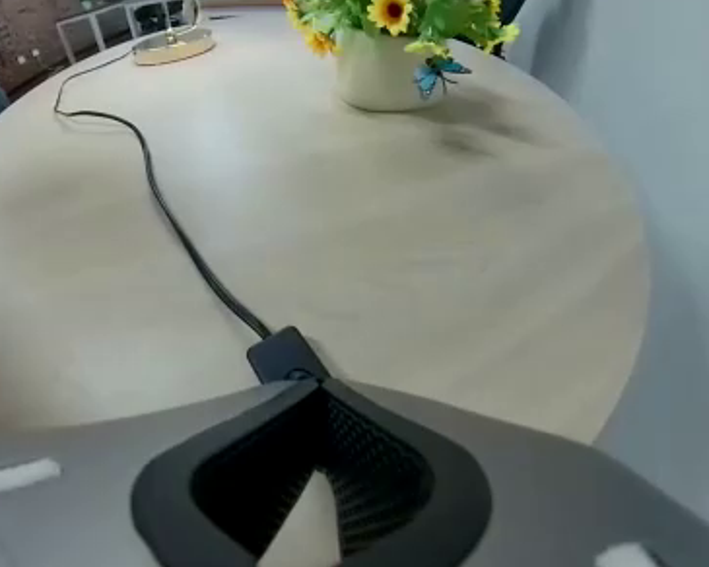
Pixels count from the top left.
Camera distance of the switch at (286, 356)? Approximately 11 centimetres.
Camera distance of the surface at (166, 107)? Approximately 23 centimetres.
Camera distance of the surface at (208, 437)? Approximately 7 centimetres.
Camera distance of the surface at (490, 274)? Approximately 16 centimetres.
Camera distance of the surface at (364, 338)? Approximately 13 centimetres.
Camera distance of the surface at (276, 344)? Approximately 11 centimetres.
